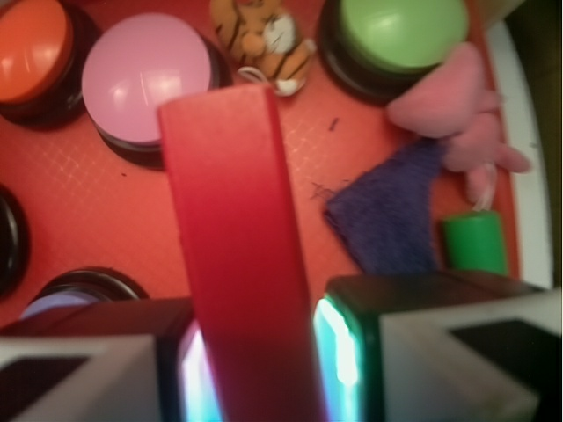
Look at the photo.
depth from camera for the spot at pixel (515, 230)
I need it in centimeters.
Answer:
16.6 cm
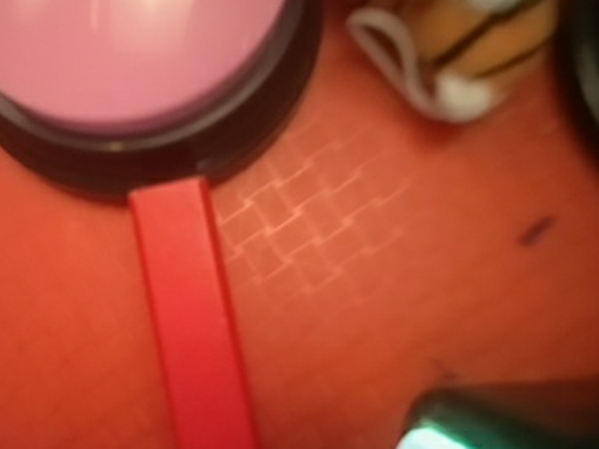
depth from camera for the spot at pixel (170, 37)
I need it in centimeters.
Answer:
10.1 cm
